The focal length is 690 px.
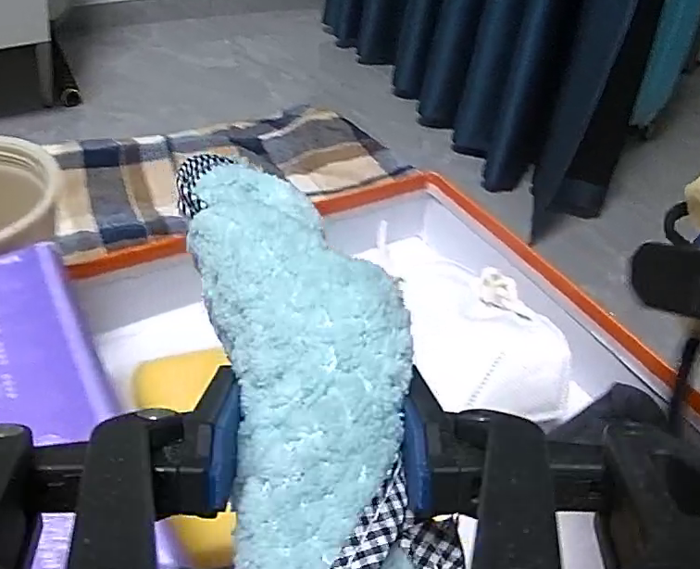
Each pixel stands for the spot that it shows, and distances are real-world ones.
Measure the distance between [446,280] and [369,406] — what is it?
9.50 inches

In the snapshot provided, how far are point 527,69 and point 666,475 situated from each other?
1.100 meters

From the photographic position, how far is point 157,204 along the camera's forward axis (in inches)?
17.60

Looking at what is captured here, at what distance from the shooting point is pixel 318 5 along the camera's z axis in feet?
6.008

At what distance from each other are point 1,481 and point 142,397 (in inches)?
8.82

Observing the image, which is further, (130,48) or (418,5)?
(130,48)

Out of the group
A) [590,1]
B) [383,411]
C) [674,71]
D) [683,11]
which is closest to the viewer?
[383,411]

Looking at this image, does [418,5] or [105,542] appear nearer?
[105,542]

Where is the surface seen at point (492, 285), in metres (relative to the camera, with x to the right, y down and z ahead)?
(0.073, 0.001, 0.349)

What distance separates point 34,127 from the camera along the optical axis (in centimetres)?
120.6

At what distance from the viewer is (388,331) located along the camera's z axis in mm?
135

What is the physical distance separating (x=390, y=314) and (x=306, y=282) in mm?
19

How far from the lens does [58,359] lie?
21.2 centimetres

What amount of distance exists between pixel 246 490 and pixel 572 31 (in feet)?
3.639

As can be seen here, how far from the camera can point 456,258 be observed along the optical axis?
42.0 cm

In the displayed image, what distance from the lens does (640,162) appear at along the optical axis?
1.420 metres

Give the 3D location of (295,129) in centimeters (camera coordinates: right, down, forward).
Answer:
(-4.1, -11.7, 50.5)

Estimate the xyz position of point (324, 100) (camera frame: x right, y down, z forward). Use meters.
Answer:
(-0.053, -0.394, 1.431)

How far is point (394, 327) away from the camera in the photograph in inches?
5.37

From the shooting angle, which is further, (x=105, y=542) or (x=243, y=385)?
(x=243, y=385)

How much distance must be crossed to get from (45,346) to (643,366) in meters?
0.269

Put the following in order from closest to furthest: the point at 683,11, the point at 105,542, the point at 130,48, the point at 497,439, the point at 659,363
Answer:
the point at 105,542 → the point at 497,439 → the point at 659,363 → the point at 683,11 → the point at 130,48

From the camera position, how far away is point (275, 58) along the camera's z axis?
1.545 meters
